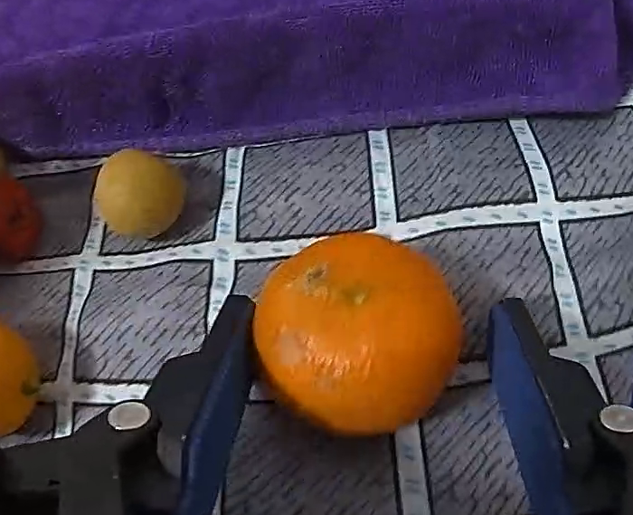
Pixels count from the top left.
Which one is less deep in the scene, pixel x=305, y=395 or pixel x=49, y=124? Pixel x=305, y=395.
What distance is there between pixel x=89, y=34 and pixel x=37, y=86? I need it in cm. 6.8 cm.
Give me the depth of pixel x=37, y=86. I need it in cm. 14.4 cm.
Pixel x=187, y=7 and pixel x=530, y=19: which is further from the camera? Pixel x=187, y=7.
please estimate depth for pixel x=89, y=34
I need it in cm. 19.9 cm.
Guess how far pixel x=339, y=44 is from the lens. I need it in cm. 13.7 cm.
